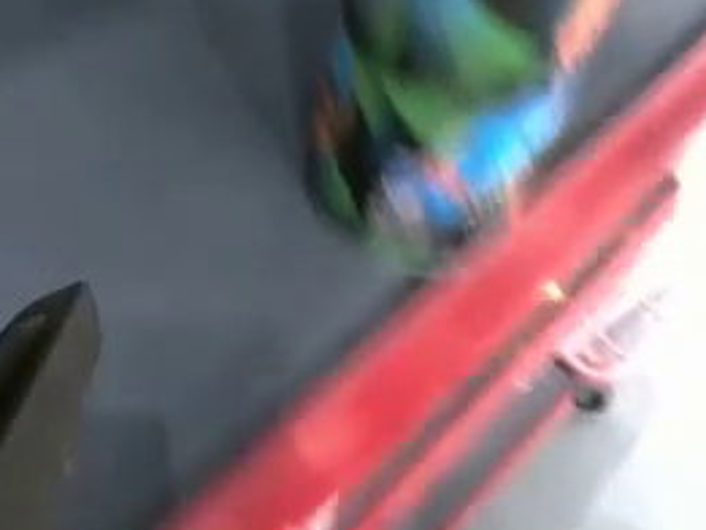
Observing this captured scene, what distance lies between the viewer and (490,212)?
259mm

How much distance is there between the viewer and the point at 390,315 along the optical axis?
0.258 m

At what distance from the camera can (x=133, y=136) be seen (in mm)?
281

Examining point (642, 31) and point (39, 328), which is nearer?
point (39, 328)

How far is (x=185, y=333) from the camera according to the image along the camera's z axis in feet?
0.805

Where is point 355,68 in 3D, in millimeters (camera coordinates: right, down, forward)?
(1, -48, 228)

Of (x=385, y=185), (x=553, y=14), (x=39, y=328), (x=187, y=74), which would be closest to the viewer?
(x=39, y=328)

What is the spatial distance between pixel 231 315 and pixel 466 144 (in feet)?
0.264

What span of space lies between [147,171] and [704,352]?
1342mm

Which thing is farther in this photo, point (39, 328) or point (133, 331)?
point (133, 331)

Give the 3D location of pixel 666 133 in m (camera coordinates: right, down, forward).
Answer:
(0.117, -0.048, 0.335)

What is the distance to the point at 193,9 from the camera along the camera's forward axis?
31.4 centimetres

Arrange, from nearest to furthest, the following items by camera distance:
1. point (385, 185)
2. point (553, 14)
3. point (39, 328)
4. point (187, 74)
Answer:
point (39, 328) < point (553, 14) < point (385, 185) < point (187, 74)

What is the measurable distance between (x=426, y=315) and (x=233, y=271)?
0.188 ft

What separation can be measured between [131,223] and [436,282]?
0.092 m

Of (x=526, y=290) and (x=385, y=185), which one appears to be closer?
(x=385, y=185)

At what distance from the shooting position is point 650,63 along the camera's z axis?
32.8cm

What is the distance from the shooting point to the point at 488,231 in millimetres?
268

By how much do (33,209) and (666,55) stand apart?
0.228 meters

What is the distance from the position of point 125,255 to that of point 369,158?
2.99 inches

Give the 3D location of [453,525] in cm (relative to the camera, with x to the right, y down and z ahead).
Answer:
(13.4, 35.4, 116.5)

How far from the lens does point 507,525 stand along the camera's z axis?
1.231m

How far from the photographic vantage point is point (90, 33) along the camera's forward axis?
0.990 ft
